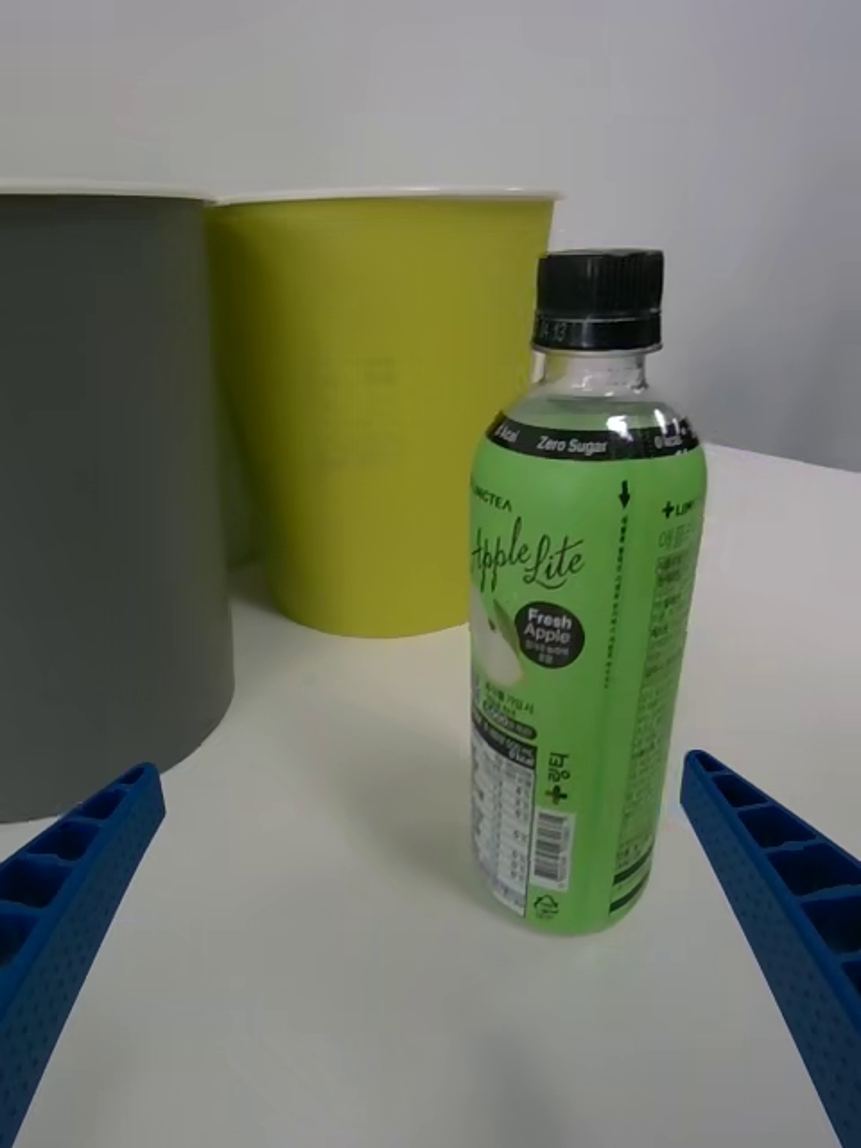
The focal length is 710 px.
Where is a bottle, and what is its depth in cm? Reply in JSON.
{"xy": [589, 668], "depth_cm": 18.6}
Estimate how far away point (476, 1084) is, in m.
0.194
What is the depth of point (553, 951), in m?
0.231
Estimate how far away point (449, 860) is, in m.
0.264
